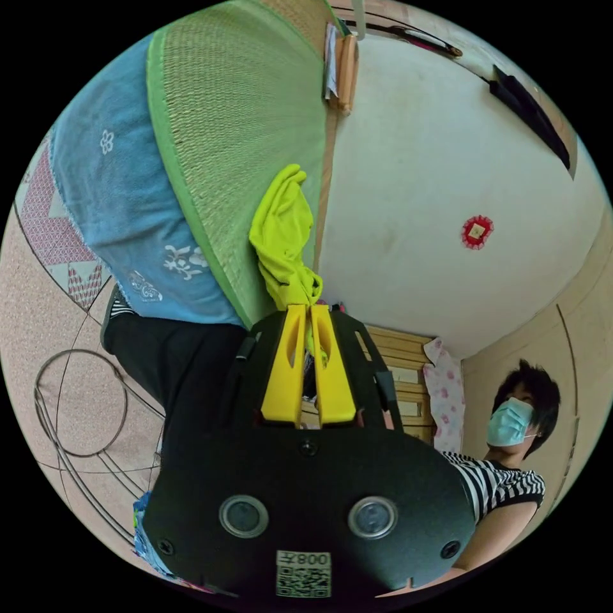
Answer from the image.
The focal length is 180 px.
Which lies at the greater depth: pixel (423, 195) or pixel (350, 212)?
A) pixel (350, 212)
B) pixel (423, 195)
A
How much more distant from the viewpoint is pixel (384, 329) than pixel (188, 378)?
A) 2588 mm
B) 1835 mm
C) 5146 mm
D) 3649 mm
B
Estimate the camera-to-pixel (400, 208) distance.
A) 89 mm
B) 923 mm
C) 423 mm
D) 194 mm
B
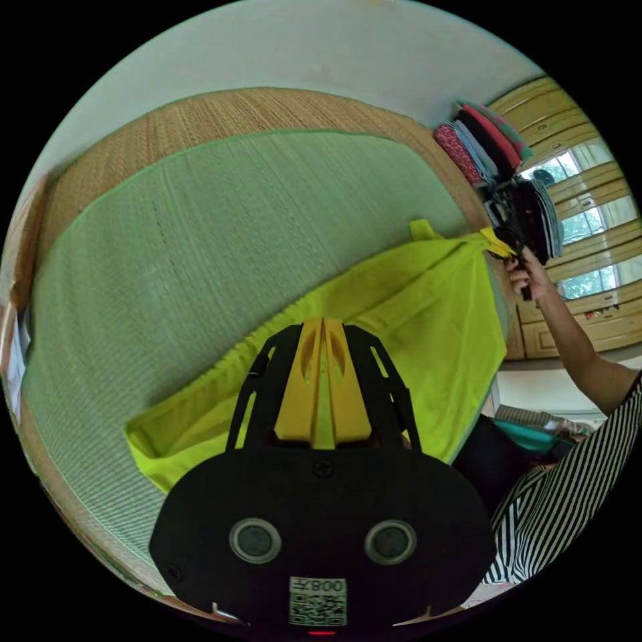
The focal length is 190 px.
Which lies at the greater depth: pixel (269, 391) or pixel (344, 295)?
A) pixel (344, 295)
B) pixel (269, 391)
A
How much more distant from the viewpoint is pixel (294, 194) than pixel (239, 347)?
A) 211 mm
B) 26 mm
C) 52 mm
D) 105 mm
C
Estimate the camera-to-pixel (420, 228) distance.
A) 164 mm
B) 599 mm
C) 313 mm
C
